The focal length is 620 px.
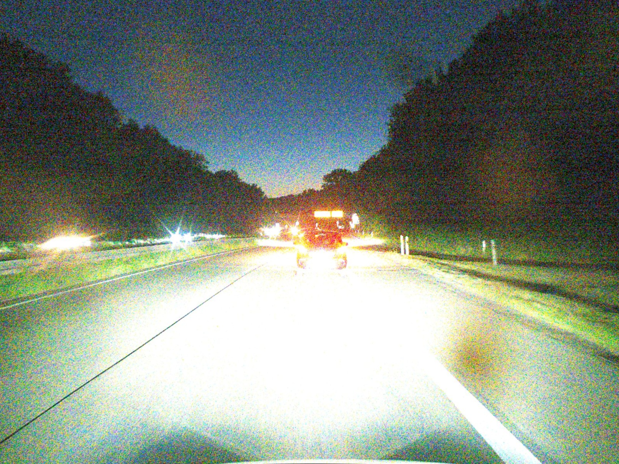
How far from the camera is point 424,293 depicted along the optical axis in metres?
15.7

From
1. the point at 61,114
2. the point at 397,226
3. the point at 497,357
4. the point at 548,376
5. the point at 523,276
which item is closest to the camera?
the point at 548,376

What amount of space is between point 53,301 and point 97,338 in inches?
200

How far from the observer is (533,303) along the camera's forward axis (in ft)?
41.2

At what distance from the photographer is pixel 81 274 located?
1771 cm

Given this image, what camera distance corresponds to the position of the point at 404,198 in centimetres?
6156

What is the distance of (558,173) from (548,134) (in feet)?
7.91

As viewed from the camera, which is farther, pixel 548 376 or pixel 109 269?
pixel 109 269

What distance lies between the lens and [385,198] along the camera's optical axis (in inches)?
2748

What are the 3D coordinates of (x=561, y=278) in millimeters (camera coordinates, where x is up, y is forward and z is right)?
(-1506, 21023, 8506)

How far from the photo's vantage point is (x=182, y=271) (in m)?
23.3

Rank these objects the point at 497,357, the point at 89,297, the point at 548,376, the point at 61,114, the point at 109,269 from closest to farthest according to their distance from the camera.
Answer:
the point at 548,376 → the point at 497,357 → the point at 89,297 → the point at 109,269 → the point at 61,114

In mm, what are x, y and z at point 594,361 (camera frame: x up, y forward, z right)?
(-1489, 7511, 3424)

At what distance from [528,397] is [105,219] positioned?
76514 millimetres

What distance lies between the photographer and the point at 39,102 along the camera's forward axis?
53.0 metres

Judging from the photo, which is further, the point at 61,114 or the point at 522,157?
the point at 61,114

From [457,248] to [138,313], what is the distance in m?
36.5

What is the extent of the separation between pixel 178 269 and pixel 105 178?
35.9 metres

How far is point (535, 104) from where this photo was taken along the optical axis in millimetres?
40680

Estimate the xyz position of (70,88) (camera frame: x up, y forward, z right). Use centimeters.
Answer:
(1254, 5718, -2190)

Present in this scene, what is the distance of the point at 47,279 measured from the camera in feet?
51.6

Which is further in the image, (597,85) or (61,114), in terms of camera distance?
(61,114)

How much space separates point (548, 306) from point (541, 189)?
3055 cm
